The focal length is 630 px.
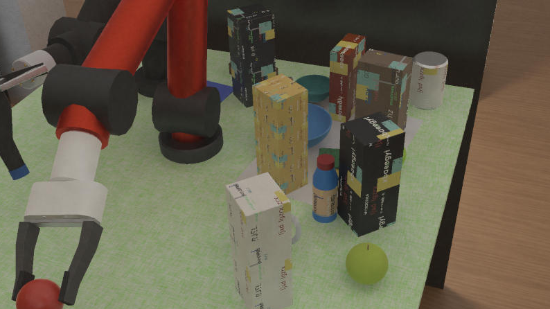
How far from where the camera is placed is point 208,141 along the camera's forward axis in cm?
128.3

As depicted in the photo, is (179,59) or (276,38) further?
(276,38)

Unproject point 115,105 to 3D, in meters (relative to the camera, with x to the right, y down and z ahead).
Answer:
(-0.239, -0.073, 0.944)

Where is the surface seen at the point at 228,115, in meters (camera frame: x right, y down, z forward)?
(-0.104, -0.088, 1.425)

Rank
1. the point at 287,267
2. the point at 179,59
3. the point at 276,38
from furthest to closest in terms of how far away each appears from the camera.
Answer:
the point at 276,38
the point at 179,59
the point at 287,267

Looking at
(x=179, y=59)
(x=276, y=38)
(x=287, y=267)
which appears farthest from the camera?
(x=276, y=38)

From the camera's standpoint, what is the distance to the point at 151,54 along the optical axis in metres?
1.454

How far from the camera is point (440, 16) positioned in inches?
60.56

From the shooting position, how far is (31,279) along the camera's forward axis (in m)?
0.869

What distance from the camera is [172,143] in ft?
4.202

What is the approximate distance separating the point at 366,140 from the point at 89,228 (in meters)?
0.434

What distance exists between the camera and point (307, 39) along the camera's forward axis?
1.705m

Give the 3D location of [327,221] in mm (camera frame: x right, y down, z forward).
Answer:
(94, 119, 1126)

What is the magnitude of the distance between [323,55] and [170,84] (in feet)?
1.962

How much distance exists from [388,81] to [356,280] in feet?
1.440

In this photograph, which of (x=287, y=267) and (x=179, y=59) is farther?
(x=179, y=59)

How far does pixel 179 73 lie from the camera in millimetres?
1218

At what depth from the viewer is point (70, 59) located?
1186 millimetres

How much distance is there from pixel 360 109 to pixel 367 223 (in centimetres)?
31.7

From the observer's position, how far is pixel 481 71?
1.581 m

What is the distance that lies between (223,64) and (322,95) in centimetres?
32.8

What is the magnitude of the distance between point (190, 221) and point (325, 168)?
0.886 feet

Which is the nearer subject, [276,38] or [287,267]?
[287,267]
